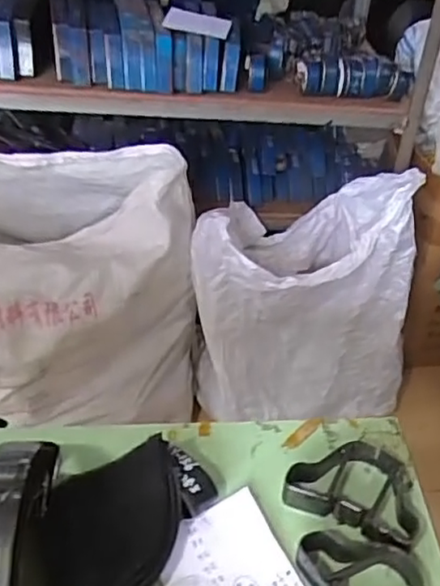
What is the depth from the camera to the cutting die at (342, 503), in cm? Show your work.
Opposite edges: (286, 472), (420, 528)
True size across the line of sight ≈ 14.0 cm
Apparent size = sqrt((420 - 286)^2 + (528 - 472)^2) = 145 px
Focal length ≈ 630 px
Depth = focal length * true size / apparent size = 630 * 14.0 / 145 = 60.8 cm
